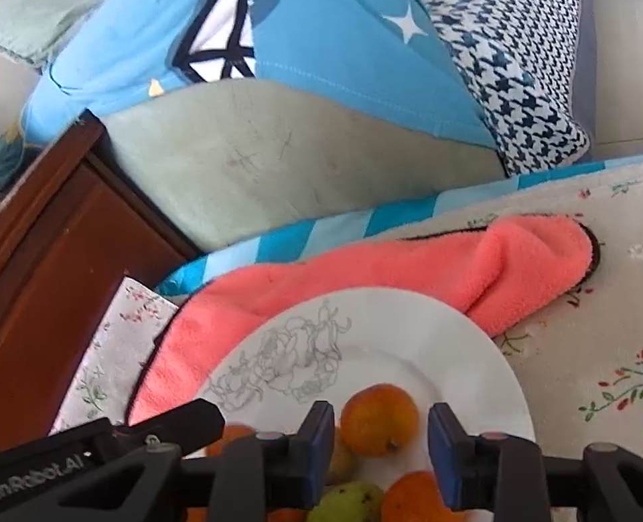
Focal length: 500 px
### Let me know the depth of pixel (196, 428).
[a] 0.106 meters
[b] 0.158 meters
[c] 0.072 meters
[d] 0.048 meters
[b] 0.158 meters

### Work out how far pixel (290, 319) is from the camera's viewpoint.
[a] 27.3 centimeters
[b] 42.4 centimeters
[a] 27.3 centimeters

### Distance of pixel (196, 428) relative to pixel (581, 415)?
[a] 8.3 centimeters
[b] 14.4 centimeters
[b] 14.4 centimeters

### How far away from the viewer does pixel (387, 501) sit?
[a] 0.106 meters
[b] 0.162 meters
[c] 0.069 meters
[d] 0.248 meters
[b] 0.162 meters

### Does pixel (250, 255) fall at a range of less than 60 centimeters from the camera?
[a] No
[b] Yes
[b] Yes

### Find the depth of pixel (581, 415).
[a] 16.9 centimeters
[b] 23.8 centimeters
[a] 16.9 centimeters

